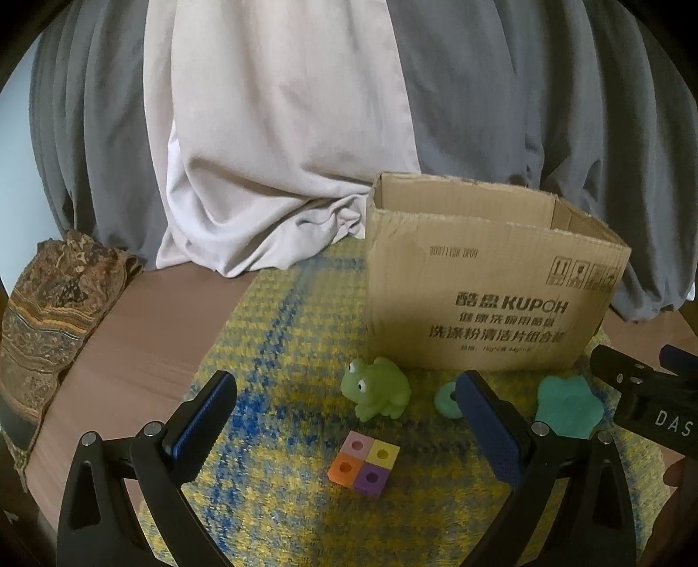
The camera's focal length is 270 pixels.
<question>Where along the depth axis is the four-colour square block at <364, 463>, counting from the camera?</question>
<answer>16.0 cm or so.</answer>
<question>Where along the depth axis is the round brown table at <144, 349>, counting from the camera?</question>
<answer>28.7 cm or so.</answer>
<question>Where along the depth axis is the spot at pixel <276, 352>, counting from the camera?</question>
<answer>27.6 cm or so.</answer>
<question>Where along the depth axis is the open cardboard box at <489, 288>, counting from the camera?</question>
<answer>17.5 cm or so.</answer>
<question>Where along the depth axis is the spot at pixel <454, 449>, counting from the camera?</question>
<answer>17.7 cm or so.</answer>
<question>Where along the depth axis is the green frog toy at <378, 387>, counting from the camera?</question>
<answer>19.5 cm or so.</answer>
